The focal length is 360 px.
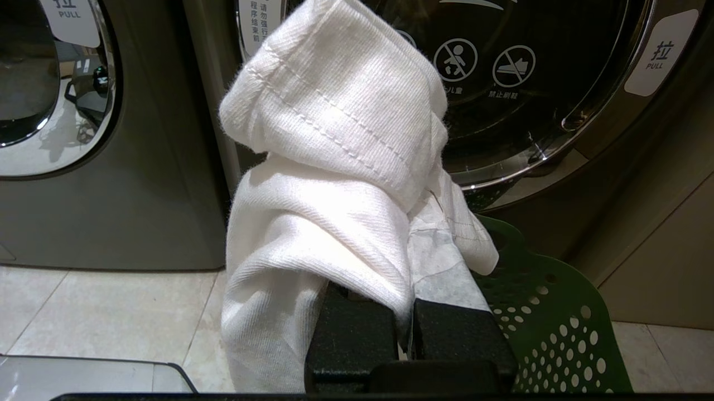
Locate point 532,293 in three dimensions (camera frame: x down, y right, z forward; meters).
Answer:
(0.154, 0.290, 0.592)

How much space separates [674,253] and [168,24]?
90.2cm

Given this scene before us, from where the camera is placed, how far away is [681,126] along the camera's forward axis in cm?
49.7

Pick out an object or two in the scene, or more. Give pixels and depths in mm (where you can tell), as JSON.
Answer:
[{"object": "green basket", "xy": [551, 328], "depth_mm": 582}, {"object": "white cloth", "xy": [334, 167]}]

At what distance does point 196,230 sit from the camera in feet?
2.386

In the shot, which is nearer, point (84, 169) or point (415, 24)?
point (415, 24)

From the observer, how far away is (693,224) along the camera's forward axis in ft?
1.954

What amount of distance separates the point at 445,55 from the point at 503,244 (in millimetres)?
285

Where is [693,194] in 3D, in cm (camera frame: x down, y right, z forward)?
(-0.7, 52.4, 55.7)

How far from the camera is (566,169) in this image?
0.525 m

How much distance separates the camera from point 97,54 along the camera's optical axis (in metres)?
0.470

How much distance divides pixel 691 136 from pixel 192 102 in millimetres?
728

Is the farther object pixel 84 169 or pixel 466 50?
pixel 84 169

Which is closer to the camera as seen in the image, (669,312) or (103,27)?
(103,27)

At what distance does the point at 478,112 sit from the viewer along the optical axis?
1.587 ft

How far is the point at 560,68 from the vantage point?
445 millimetres

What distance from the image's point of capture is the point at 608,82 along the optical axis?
1.469ft

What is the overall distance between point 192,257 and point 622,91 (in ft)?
2.659
